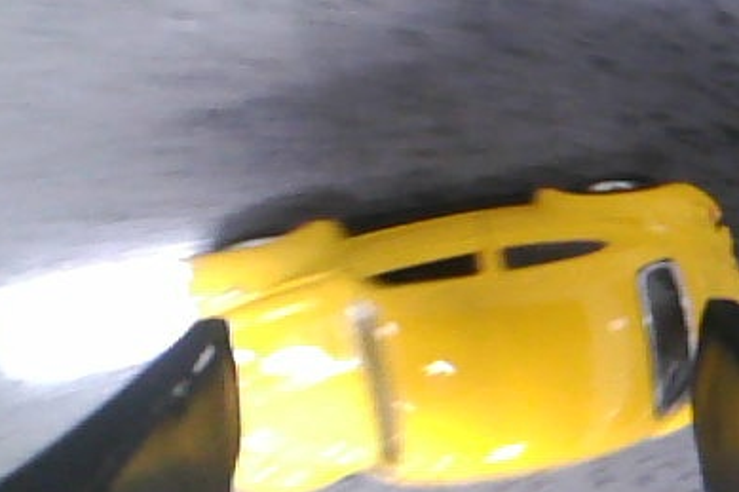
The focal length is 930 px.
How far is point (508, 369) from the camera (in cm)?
14.3
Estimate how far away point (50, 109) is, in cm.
18.1
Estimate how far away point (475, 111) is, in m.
0.18
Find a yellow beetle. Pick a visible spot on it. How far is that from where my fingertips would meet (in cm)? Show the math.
Where the fingertips would meet: at (485, 382), depth ≈ 11.7 cm
Yellow beetle: at (511, 339), depth ≈ 14.4 cm
Forward = object depth − fingertip depth = 14.4 − 11.7 = 2.7 cm
Right of the fingertips ≈ 0.5 cm
Down from the fingertips ≈ 0.1 cm
Total distance = √(forward² + right² + down²) = √(2.7² + 0.5² + 0.1²) = 2.7 cm
